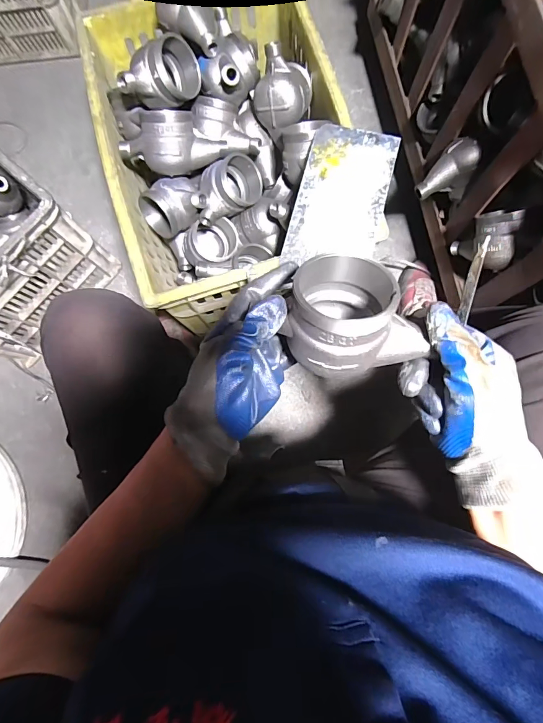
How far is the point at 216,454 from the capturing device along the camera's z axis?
289 millimetres

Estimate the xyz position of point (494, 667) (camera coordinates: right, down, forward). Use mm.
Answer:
(99, 136, 166)

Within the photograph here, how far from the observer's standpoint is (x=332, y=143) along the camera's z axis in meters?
0.530

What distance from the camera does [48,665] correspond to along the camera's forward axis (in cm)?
20.1

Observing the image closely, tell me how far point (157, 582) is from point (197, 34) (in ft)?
2.217

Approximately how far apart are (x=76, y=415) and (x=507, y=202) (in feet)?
2.284

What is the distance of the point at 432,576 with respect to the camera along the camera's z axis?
0.208m

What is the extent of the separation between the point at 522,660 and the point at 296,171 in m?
0.600

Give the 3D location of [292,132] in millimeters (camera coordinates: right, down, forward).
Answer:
(33, -350, 571)

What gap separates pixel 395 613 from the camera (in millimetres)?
192

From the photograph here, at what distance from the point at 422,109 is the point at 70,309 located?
2.251ft

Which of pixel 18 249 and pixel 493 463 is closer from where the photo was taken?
pixel 493 463

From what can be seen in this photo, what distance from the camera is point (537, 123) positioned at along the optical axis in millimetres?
421

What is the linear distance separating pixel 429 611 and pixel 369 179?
20.09 inches

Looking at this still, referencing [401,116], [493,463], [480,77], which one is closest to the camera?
[493,463]

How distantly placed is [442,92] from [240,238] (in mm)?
416

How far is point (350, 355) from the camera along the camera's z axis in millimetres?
280

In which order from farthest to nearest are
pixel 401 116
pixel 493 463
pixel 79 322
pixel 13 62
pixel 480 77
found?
pixel 13 62
pixel 401 116
pixel 480 77
pixel 79 322
pixel 493 463

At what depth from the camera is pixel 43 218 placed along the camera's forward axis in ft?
1.941

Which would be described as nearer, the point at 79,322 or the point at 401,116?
the point at 79,322

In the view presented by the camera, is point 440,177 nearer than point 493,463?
No

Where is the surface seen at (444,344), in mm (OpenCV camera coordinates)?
(130, -13, 280)

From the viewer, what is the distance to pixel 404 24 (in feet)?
2.225
